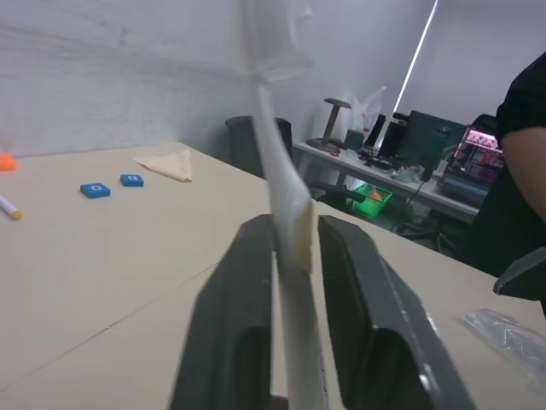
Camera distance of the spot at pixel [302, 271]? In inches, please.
It's 3.8 inches away.

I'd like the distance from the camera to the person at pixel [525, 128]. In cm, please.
Looks like 57.8 centimeters.

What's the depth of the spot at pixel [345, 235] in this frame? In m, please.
Approximately 0.080 meters.

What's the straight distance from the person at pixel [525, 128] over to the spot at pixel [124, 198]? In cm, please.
Around 69.3 centimeters, point to point.

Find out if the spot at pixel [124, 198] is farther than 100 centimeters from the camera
No

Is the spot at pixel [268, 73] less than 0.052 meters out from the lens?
No

